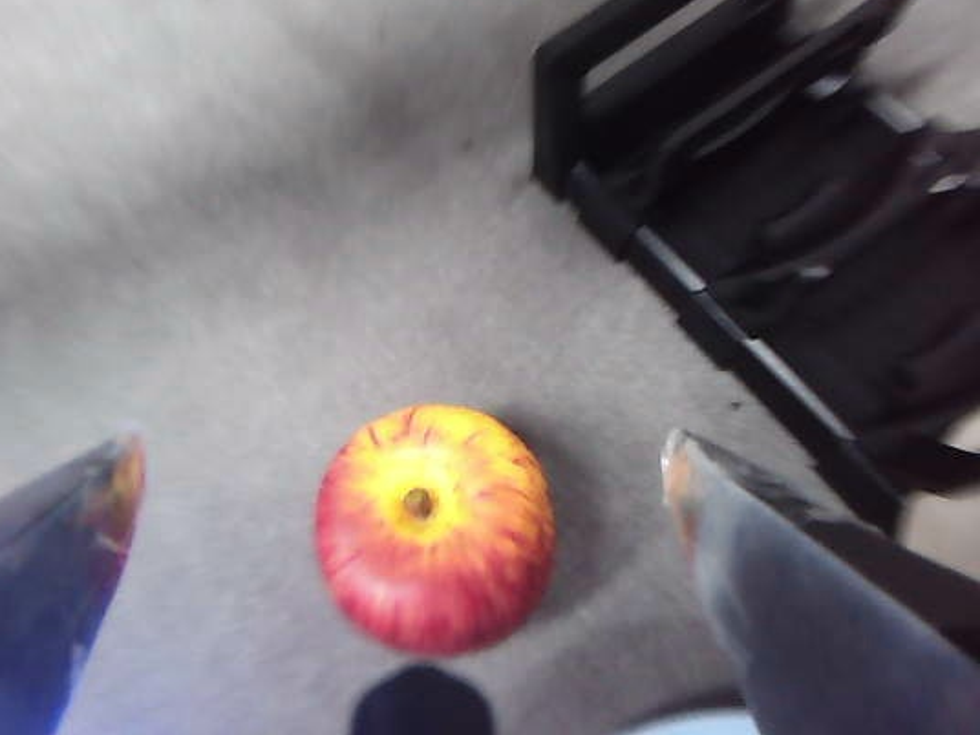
What's the forward offset of the apple from the fingertips along the tool axis? Measure in inches. No need to be exact. Reply in plain English.
=> The along-axis distance from the fingertips to the apple works out to 3 inches.
Does pointing the jaws straight at the apple require an upward or a downward shift in the gripper camera image? Reply in plain English.
=> As shown by the wrist cam, the gripper reaches the apple in aim by moving down.
